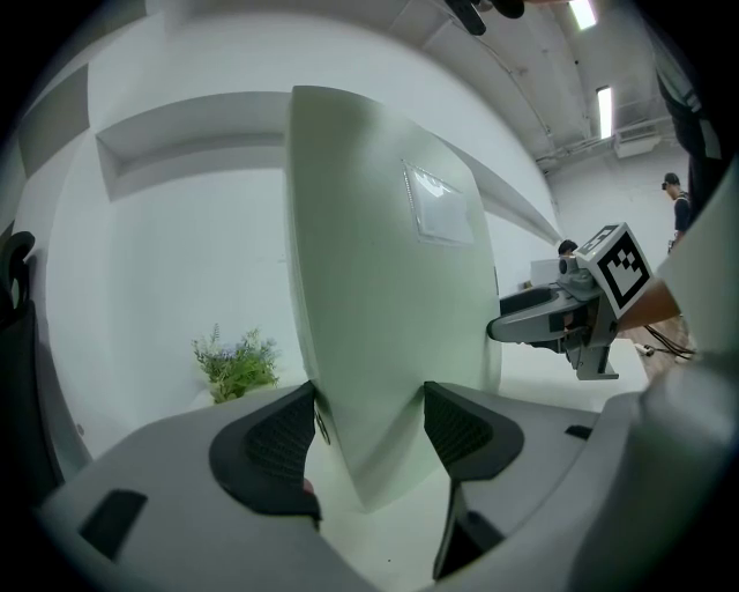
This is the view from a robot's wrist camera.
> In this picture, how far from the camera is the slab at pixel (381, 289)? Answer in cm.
8.9 cm
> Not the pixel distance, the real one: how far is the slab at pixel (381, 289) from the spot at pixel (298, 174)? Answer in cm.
7.1 cm
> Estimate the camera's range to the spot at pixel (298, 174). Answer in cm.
7.0 cm
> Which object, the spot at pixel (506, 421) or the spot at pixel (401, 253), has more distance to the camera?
the spot at pixel (401, 253)
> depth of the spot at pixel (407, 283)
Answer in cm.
9.7 cm
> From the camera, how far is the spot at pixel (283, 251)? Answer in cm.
41.9 cm
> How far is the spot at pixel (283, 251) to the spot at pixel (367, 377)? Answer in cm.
43.2 cm
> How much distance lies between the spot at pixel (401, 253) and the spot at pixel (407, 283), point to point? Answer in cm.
1.8 cm
